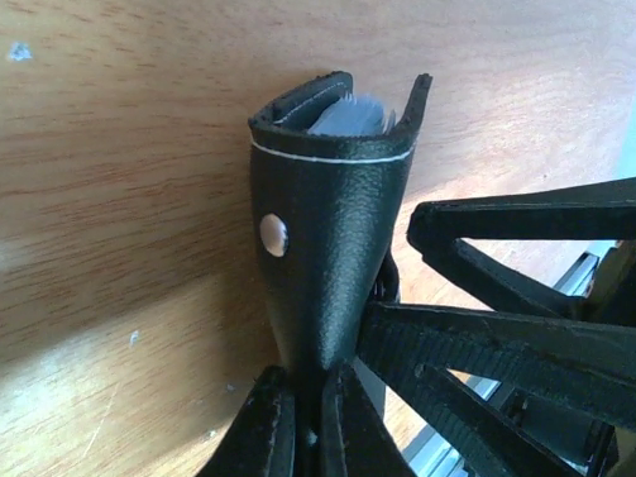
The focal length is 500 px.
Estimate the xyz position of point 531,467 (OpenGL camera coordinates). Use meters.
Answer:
(0.047, -0.050, -0.111)

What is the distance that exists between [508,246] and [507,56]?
0.445 feet

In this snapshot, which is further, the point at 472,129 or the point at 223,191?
the point at 472,129

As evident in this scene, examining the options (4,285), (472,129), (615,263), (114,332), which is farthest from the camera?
(472,129)

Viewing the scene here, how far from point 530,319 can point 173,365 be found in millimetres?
80

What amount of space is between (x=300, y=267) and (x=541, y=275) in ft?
1.31

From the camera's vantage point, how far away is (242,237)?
4.90 inches

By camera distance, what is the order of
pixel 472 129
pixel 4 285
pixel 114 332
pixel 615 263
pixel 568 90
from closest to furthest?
1. pixel 4 285
2. pixel 114 332
3. pixel 615 263
4. pixel 472 129
5. pixel 568 90

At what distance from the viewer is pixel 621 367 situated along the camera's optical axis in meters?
0.08

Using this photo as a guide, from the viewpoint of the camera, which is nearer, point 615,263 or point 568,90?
point 615,263

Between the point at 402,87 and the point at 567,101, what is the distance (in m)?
0.22

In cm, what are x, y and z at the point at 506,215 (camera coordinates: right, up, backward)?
(5.3, 0.7, -14.1)

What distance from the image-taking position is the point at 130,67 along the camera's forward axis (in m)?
0.09

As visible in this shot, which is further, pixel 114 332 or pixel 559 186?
pixel 559 186

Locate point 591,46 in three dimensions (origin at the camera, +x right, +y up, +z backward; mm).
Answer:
(187, 131, -335)

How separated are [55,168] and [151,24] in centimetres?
3.1

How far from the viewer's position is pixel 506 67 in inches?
8.93

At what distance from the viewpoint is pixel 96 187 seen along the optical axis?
0.296 feet

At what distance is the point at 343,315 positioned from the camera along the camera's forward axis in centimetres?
8.7

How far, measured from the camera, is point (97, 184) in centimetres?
9.0

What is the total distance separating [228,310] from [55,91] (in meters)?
0.07

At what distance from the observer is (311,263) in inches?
3.19

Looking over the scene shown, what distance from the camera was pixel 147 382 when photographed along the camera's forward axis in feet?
0.38
